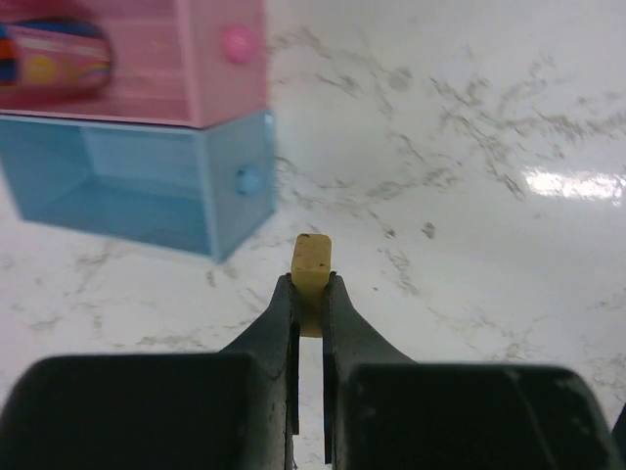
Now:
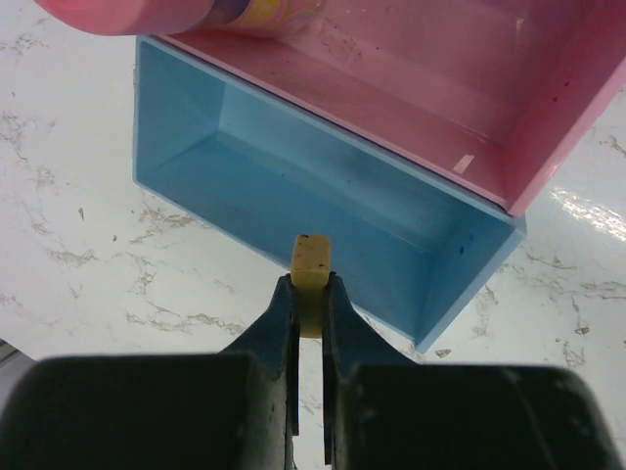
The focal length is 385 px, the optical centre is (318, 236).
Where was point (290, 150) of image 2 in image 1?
[141, 170]
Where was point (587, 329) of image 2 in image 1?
[392, 231]
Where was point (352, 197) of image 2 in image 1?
[192, 189]
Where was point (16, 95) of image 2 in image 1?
out of view
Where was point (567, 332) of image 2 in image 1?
[382, 239]
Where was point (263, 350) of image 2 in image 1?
on the gripper
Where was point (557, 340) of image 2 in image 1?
[379, 250]
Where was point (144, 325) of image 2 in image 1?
hidden
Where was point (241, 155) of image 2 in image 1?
[114, 187]
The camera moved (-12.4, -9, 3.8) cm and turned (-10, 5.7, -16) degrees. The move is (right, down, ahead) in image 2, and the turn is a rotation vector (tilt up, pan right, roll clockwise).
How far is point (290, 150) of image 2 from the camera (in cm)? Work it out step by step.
In image 1: (141, 170)
Lens distortion: small
Corrected for the turn = (141, 170) rotated by (10, -5.7, 16) degrees = (119, 35)
Disparity in x = 119 - 290 = -171 px
Pixels from centre = 119 - 318 = -199 px
Depth = (focal length · move right - pixels from centre · move ahead) / disparity = (385 · (-12.4) - (-199) · 3.8) / (-171) = (-4774 - (-756.2)) / (-171) = -4017.8 / (-171) = 23.5 cm
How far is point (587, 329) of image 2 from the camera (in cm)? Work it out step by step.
In image 1: (392, 231)
Lens distortion: small
Corrected for the turn = (392, 231) rotated by (10, -5.7, 16) degrees = (362, 180)
Disparity in x = 362 - 587 = -225 px
Pixels from centre = 362 - 318 = 44 px
Depth = (focal length · move right - pixels from centre · move ahead) / disparity = (385 · (-12.4) - 44 · 3.8) / (-225) = (-4774 - 167.2) / (-225) = -4941.2 / (-225) = 22.0 cm
